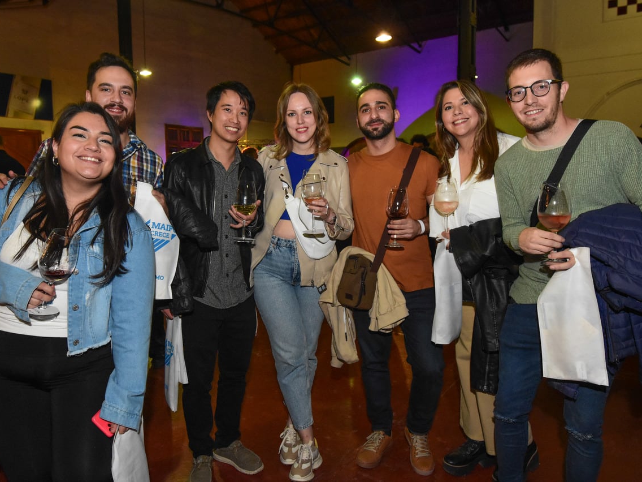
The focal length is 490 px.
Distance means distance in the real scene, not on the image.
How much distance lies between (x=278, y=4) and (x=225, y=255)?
45.5 feet

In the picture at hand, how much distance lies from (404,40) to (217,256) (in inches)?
546

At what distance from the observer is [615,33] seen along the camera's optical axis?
26.3ft

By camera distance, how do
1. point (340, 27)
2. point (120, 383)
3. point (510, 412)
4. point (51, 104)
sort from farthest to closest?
point (340, 27), point (51, 104), point (510, 412), point (120, 383)

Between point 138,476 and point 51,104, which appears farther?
point 51,104

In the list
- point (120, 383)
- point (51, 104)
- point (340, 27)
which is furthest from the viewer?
point (340, 27)

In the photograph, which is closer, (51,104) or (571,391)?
(571,391)

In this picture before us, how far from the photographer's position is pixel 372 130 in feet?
9.03

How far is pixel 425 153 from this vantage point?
2.78 meters

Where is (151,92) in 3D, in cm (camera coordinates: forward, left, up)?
(1345, 464, 407)

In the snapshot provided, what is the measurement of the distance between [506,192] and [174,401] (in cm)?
196

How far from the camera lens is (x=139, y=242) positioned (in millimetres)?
1796

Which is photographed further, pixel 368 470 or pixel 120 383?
pixel 368 470

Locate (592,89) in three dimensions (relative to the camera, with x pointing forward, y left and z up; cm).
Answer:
(827, -448, 249)

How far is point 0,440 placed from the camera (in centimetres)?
166

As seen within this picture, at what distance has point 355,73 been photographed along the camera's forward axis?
16.4m

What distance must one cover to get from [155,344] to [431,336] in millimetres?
2891

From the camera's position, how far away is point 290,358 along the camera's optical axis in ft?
8.62

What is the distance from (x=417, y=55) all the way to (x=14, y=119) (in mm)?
11001

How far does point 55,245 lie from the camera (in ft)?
5.20

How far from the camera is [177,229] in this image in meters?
2.41

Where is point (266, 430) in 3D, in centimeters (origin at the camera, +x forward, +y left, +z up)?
(329, 36, -127)

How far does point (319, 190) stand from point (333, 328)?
83 centimetres
